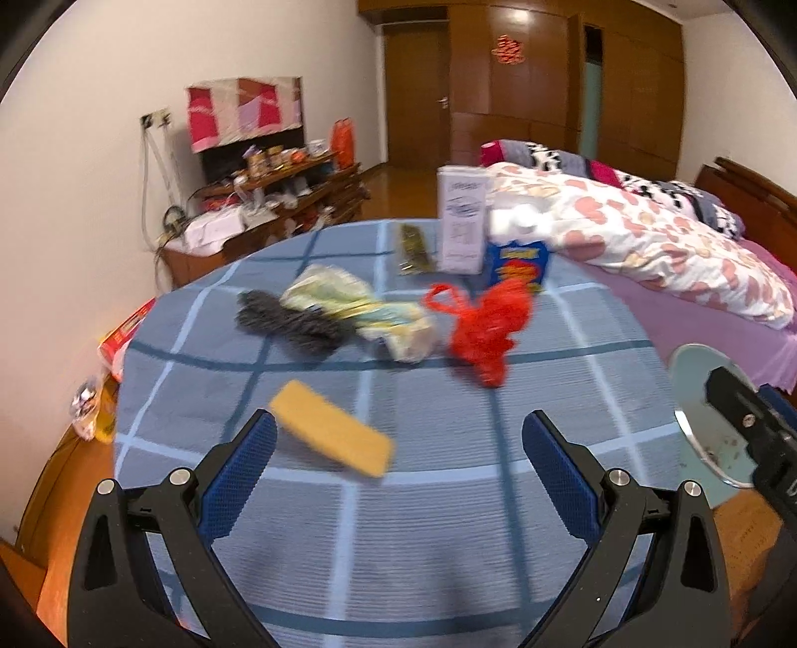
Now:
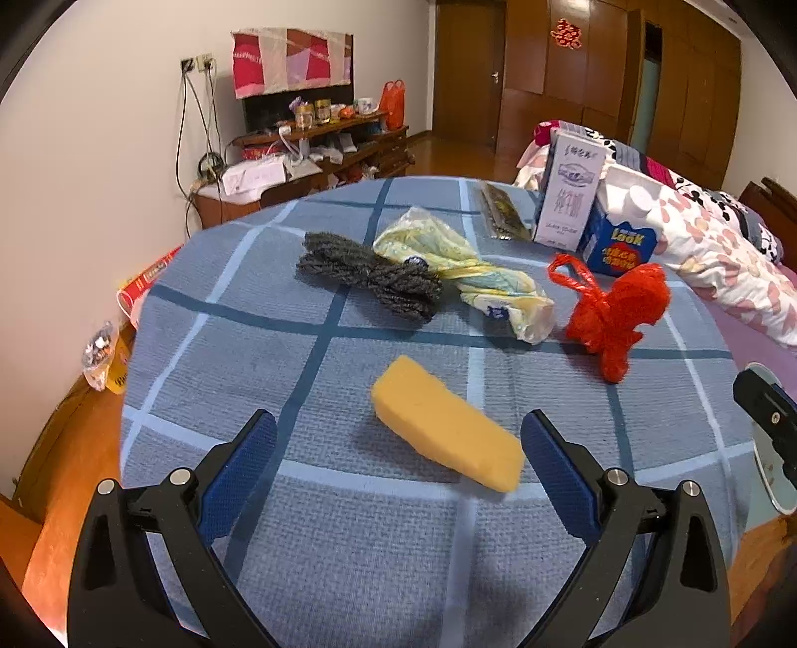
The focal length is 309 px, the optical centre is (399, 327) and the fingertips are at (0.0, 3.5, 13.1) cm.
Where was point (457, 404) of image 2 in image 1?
[330, 411]
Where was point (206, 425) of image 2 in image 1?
[175, 441]
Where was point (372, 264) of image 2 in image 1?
[285, 314]
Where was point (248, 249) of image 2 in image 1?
[199, 308]
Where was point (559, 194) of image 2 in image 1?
[452, 226]
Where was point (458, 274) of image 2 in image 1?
[350, 314]
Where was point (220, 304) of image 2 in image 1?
[181, 353]
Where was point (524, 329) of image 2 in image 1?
[403, 351]
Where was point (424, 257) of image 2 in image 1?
[322, 304]
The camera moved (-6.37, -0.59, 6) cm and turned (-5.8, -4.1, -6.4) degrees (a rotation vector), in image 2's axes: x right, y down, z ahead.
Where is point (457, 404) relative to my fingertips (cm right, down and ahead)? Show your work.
In image 1: (330, 411)
Lens distortion: small
Without the rotation = (330, 411) rotated by (5.8, 4.1, 6.4) degrees = (347, 371)
Disparity in x = 347 − 457 = -110 px
Pixels from centre = 347 − 399 = -52 px
Depth = (focal length × move right − pixels from centre × move ahead) / disparity = (309 × (-6.37) − (-52) × 6) / (-110) = (-1968.33 − (-312)) / (-110) = -1656.33 / (-110) = 15.1 cm
Right of the camera ≈ 3.0 cm
Down from the camera ≈ 3.9 cm
From the fingertips = (right, down, depth) − fingertips = (3.0, 3.9, 15.1) − (0.0, 3.5, 13.1) = (3.0, 0.4, 2.0) cm
Between the fingers? no
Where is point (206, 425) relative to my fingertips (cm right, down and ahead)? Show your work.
In image 1: (175, 441)
Lens distortion: too large to triangulate
Depth ≈ 15.3 cm
Right of the camera ≈ -11.7 cm
Down from the camera ≈ 5.9 cm
From the fingertips = (right, down, depth) − fingertips = (-11.7, 5.9, 15.3) − (0.0, 3.5, 13.1) = (-11.7, 2.4, 2.2) cm
Between the fingers? no
